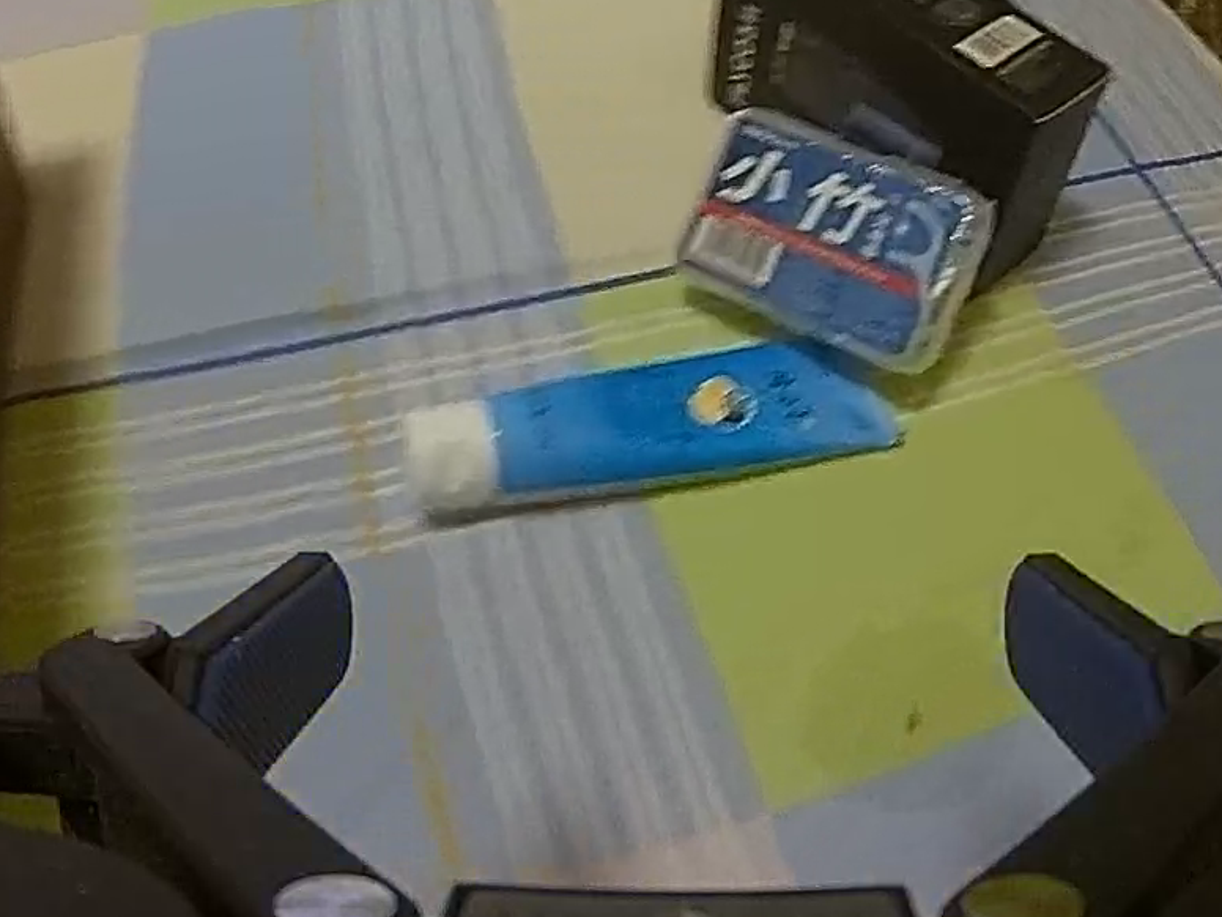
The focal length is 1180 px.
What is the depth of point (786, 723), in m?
0.267
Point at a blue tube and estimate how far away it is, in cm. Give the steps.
Pixel: (755, 404)
Opposite edges: (637, 365), (658, 485)
Size in the image = sqrt((658 - 637)^2 + (485 - 365)^2) = 122 px
Physical size ≈ 3.3 cm
Depth = focal length * physical size / size in the image = 1180 * 3.3 / 122 = 31.9 cm
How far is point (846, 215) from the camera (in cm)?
32.4
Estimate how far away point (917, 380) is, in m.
0.344
